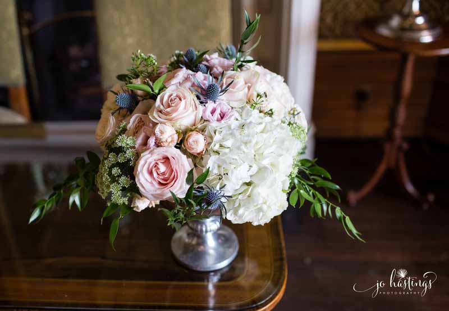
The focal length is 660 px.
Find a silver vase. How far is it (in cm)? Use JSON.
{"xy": [205, 244], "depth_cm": 107.0}
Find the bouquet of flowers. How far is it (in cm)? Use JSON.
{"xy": [200, 144], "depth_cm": 88.9}
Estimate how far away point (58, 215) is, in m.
1.222
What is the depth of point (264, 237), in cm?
114.2
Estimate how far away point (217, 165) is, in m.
0.892
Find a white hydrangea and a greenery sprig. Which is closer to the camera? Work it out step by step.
White hydrangea: pixel (251, 165), depth ~ 90.1 cm
Greenery sprig: pixel (316, 198), depth ~ 100.1 cm
Depths: 90.1 < 100.1
Closer: white hydrangea
